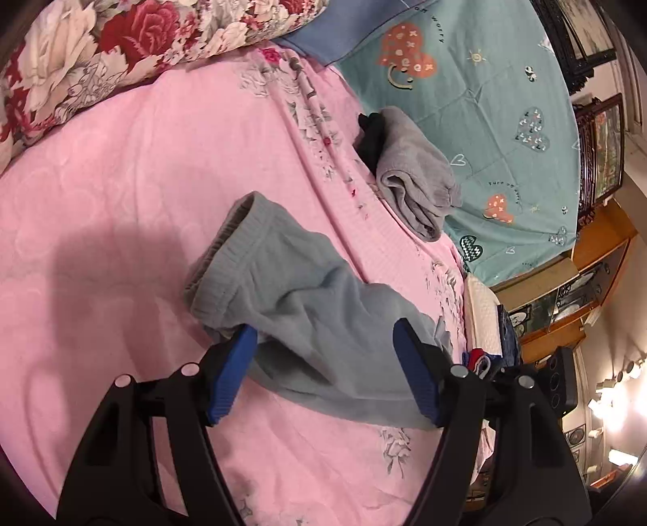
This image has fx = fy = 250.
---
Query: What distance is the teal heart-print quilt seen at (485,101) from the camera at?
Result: about 44.9 cm
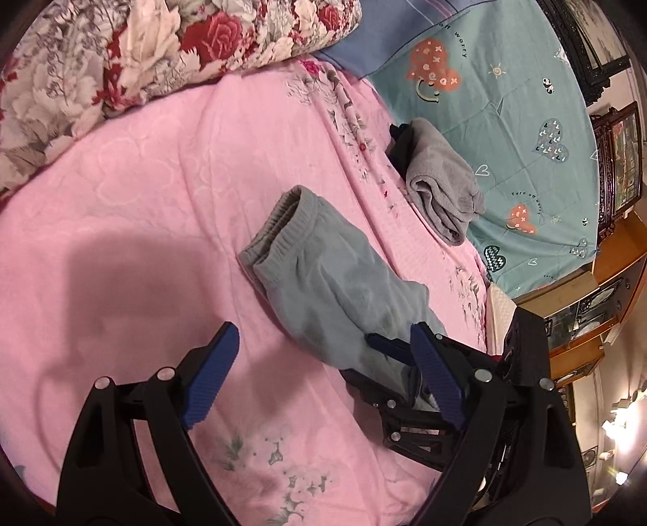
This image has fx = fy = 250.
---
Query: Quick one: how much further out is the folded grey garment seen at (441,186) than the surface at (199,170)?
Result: about 27.4 cm
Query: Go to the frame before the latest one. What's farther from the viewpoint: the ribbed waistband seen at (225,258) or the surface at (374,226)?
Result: the surface at (374,226)
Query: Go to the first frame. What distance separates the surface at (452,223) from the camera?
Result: about 79.0 cm
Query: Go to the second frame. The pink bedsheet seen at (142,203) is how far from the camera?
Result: about 12.3 cm
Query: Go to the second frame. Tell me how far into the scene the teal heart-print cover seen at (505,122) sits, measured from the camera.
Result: about 47.2 cm
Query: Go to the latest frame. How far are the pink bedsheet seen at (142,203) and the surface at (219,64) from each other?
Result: about 16.4 cm
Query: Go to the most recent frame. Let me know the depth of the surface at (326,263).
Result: about 19.4 cm
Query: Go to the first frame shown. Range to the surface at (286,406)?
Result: about 14.7 cm
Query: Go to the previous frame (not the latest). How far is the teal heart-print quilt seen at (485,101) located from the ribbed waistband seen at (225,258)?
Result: about 70.2 cm
